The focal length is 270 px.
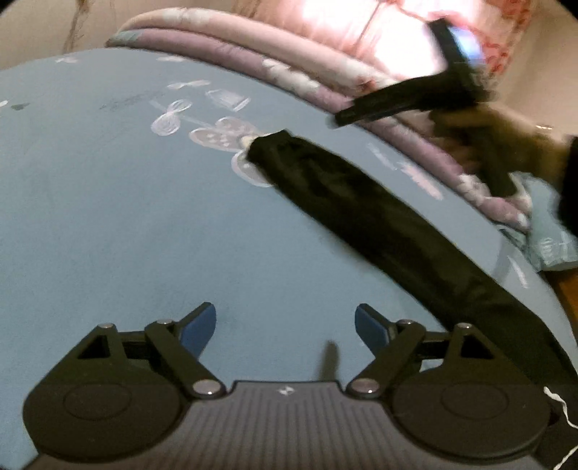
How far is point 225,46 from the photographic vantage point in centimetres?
67.4

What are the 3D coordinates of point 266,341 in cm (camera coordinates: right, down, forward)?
(-1.2, 6.1, 16.0)

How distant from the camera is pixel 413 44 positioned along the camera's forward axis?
1563mm

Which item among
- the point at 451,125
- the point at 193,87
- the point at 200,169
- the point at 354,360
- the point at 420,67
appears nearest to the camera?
the point at 354,360

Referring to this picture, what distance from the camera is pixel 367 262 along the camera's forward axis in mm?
265

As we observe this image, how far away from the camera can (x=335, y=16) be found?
1.566 meters

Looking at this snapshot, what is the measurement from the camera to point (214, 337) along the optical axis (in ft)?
0.484

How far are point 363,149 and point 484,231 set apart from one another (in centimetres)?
43.6

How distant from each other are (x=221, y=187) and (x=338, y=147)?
32.6cm

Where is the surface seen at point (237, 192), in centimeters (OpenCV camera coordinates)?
(-4.7, -5.0, 25.8)

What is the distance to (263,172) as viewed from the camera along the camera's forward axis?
1.006 ft

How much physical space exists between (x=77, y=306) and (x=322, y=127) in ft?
1.905

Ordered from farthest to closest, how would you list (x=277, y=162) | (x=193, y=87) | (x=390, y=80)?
(x=390, y=80), (x=193, y=87), (x=277, y=162)

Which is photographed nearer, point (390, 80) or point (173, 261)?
point (173, 261)

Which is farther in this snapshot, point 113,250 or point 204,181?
point 204,181

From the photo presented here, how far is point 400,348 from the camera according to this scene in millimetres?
80

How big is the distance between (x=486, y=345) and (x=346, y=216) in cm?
23.0

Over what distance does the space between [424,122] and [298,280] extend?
0.775 metres

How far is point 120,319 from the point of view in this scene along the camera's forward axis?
0.420ft

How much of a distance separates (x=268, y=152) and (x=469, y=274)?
0.345 m

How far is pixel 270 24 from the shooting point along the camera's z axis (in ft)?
5.611

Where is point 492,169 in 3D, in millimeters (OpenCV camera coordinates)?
(201, -73, 196)

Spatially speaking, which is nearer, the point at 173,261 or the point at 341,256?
the point at 173,261
